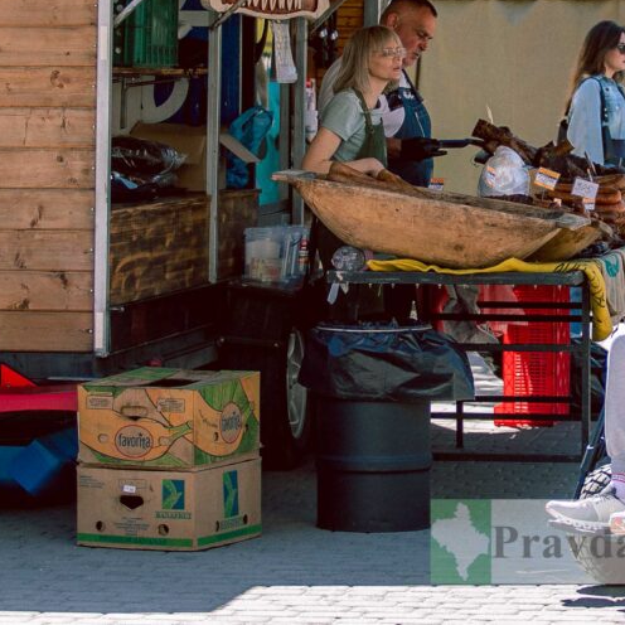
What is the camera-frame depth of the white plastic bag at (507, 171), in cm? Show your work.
Edges: (479, 178), (530, 178)
Real size parallel to the image plane ≈ 20.4 cm
Size in the image = 530 − 479 = 51 px
Focal length ≈ 4120 px
Distance = focal length × real size ÷ size in the image = 4120 × 20.4 ÷ 51 = 1648.0 cm
